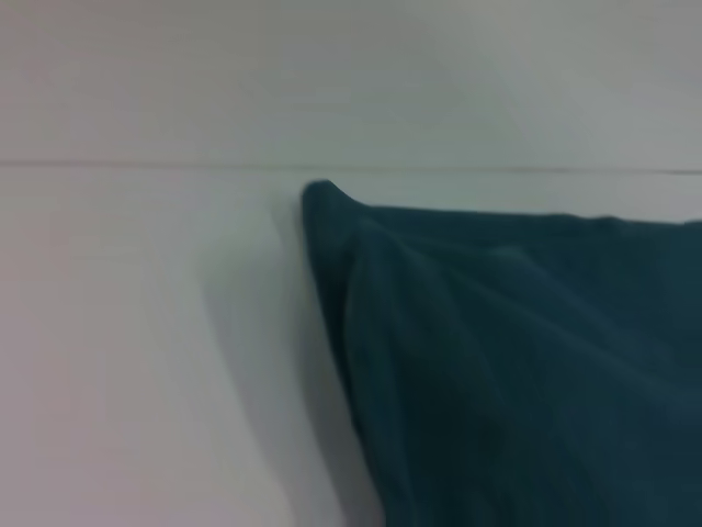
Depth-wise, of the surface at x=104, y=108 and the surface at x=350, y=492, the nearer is the surface at x=350, y=492.
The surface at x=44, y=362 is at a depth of 8.9 inches.
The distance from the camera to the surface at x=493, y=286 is 12.3 inches.
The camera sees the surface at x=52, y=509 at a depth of 7.5 inches.
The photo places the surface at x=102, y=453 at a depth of 8.1 inches.
